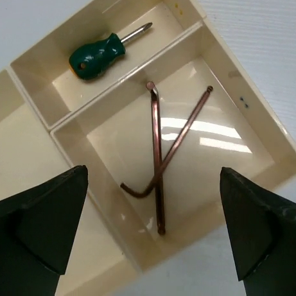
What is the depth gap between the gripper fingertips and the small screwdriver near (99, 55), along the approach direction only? 0.152 m
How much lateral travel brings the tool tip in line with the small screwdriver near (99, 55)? left by 0.060 m
